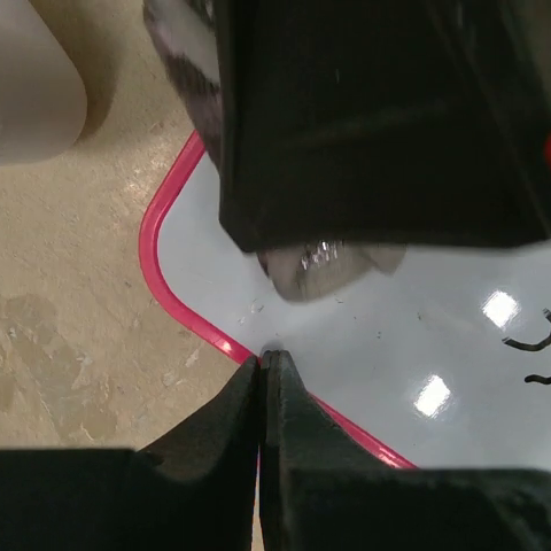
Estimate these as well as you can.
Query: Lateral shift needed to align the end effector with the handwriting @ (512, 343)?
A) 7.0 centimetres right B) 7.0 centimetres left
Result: A
